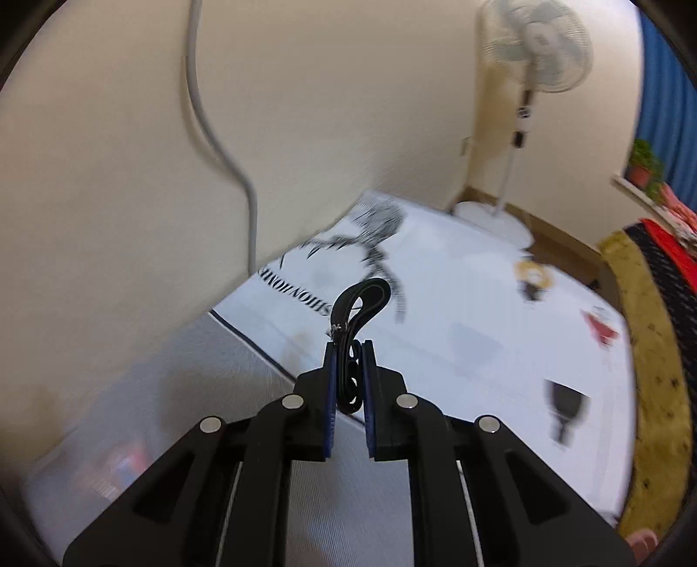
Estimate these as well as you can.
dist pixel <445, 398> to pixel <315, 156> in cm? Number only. 29
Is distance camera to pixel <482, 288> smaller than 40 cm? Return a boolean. True
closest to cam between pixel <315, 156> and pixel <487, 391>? pixel <487, 391>
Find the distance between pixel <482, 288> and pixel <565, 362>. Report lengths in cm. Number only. 14
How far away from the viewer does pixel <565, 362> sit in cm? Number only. 21
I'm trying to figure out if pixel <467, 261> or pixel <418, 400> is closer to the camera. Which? pixel <418, 400>
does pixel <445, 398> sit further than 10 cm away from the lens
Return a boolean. True
